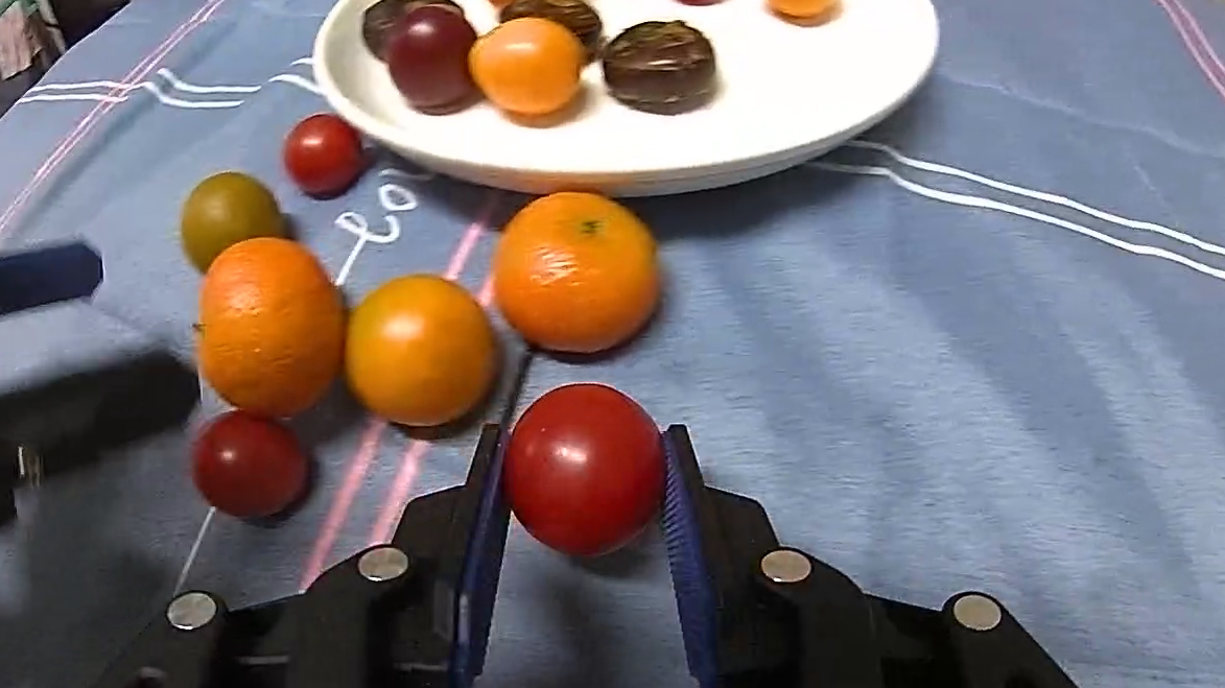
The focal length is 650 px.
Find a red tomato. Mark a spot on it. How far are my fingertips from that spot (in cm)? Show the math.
Where the fingertips would meet: pixel (591, 458), depth ≈ 12.9 cm
Red tomato: pixel (584, 470), depth ≈ 10.2 cm
Ahead = object depth - fingertip depth = 10.2 - 12.9 = -2.7 cm
Right of the fingertips ≈ -0.1 cm
Down from the fingertips ≈ -0.6 cm
Distance = √(ahead² + right² + down²) = √((-2.7)² + (-0.1)² + (-0.6)²) = 2.8 cm
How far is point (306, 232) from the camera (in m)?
0.214
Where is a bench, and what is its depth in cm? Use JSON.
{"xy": [949, 407], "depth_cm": 14.5}
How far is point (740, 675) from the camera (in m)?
0.064
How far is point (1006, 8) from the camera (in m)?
0.275
